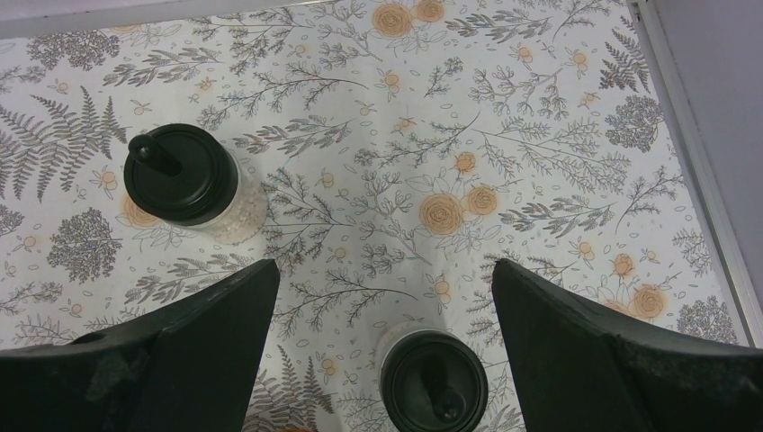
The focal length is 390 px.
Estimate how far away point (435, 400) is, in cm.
21.1
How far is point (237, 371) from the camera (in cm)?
11.1
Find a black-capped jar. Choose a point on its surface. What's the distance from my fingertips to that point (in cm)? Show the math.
Where the fingertips would meet: pixel (383, 268), depth ≈ 14.9 cm
Black-capped jar: pixel (189, 184), depth ≈ 23.6 cm
Ahead = object depth − fingertip depth = 23.6 − 14.9 = 8.7 cm
Right of the fingertips ≈ -11.8 cm
Down from the fingertips ≈ -4.0 cm
Straight-line distance = √(ahead² + right² + down²) = √(8.7² + (-11.8)² + (-4.0)²) = 15.2 cm
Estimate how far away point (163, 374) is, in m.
0.075
